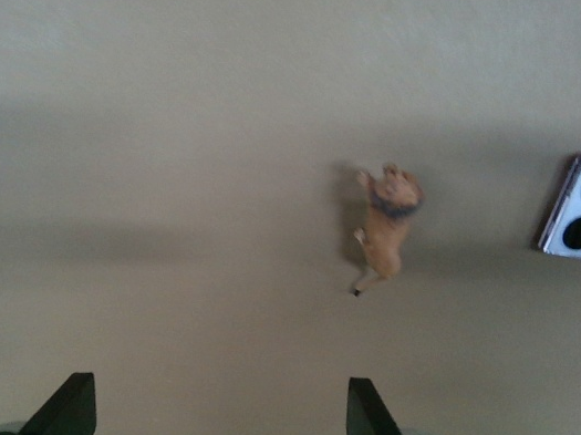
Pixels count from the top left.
Tell the distance of the fingers tips to the phone at (571, 230). Measure in mm. Just the number.
Answer:
350
